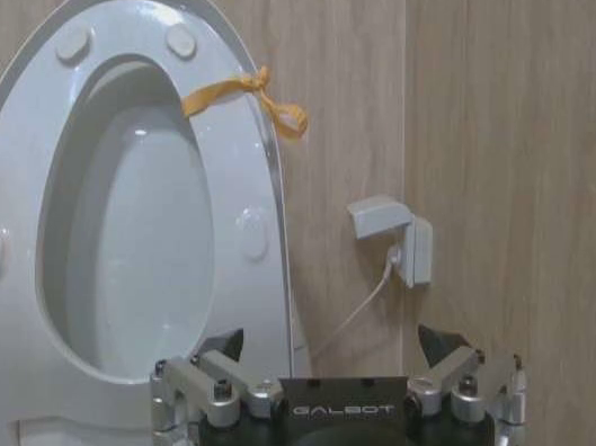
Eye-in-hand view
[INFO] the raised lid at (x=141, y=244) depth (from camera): 50.6 centimetres
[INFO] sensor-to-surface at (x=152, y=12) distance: 47.6 centimetres
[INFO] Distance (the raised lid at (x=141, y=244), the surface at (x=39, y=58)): 20.7 centimetres
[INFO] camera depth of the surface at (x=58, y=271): 44.3 centimetres
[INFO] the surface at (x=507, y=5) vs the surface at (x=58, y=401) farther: The surface at (x=507, y=5)
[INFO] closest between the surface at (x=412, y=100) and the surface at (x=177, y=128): The surface at (x=177, y=128)
